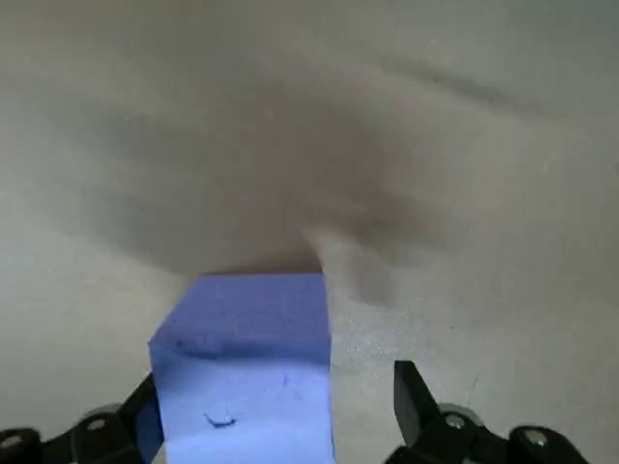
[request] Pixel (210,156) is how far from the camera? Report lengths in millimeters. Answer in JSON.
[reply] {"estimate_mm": 164}
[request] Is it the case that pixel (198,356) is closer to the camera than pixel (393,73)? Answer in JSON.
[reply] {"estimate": true}
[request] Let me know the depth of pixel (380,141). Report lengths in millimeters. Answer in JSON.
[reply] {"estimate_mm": 163}
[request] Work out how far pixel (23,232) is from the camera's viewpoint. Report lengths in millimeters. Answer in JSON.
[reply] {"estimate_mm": 172}
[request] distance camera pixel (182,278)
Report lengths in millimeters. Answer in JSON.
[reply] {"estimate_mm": 178}
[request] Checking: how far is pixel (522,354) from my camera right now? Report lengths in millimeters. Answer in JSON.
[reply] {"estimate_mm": 189}
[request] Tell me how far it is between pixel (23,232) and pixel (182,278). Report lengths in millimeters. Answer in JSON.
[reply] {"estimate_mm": 75}
